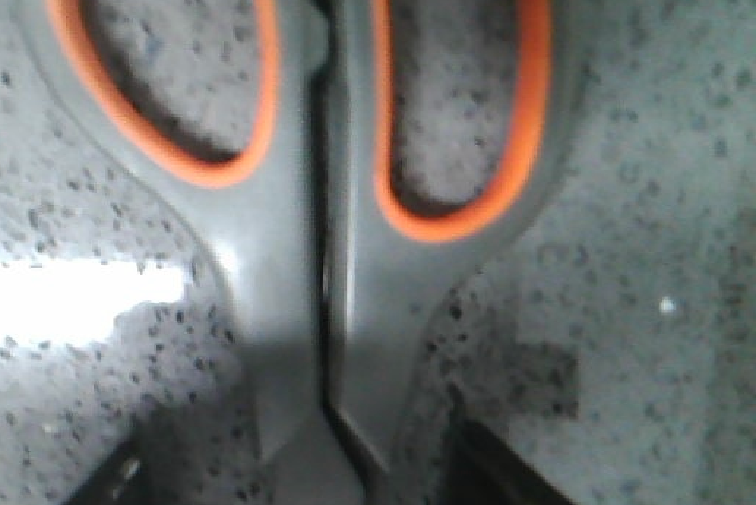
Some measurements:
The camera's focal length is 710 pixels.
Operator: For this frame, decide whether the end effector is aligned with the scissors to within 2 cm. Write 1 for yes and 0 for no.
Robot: 0
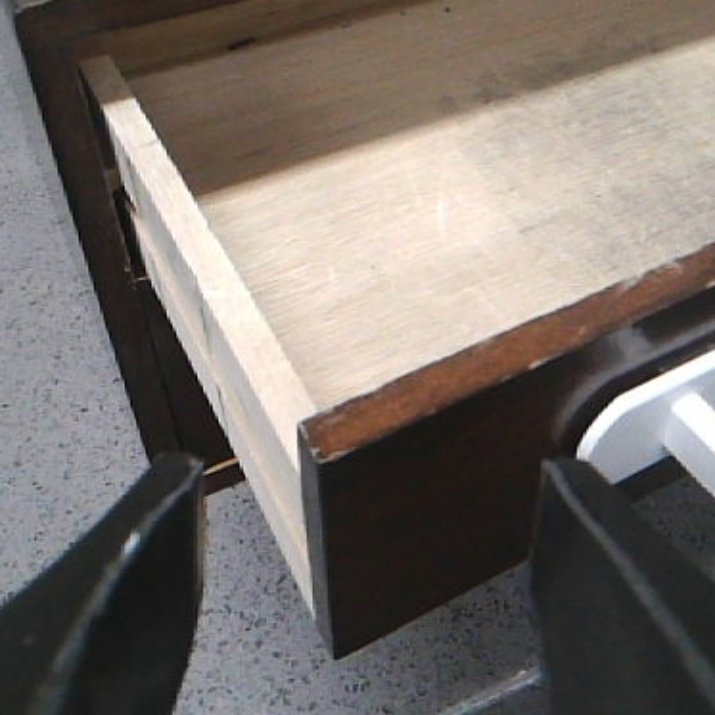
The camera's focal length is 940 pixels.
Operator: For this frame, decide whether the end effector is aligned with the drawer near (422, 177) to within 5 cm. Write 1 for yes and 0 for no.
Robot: 1
